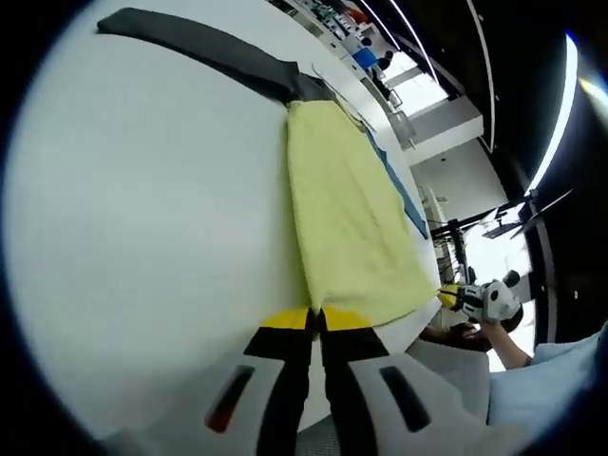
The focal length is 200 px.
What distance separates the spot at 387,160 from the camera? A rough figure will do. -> Around 49 cm.
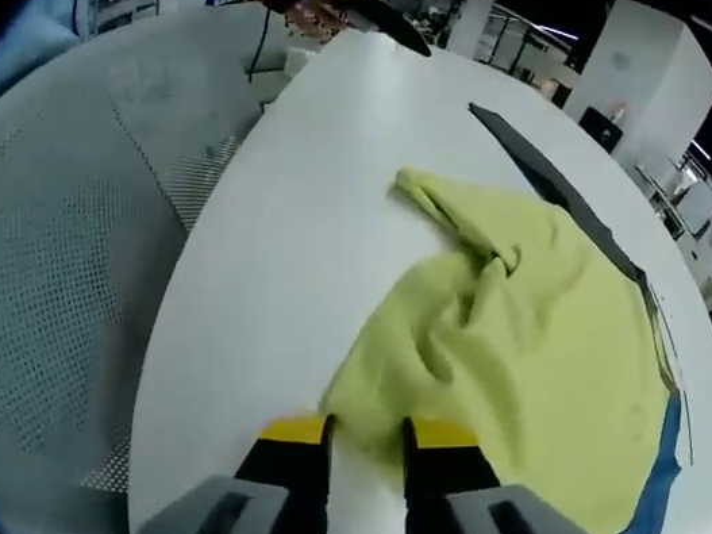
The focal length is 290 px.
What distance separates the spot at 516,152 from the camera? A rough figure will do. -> Around 35 cm.
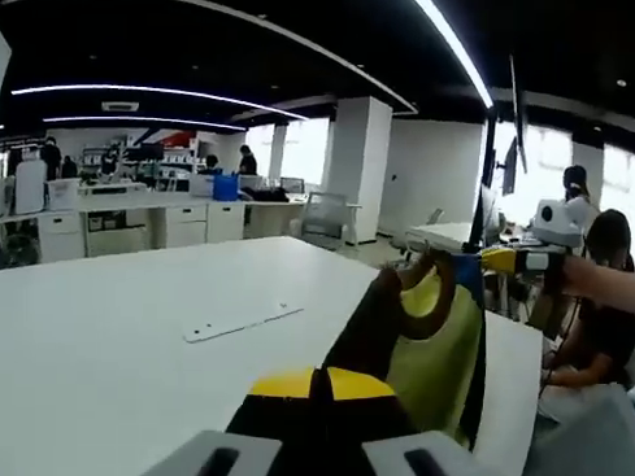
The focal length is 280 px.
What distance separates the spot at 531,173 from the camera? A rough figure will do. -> Around 335 cm.
